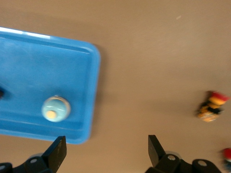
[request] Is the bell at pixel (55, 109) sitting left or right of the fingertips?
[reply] left
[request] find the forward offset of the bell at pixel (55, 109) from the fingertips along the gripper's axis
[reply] 16 centimetres
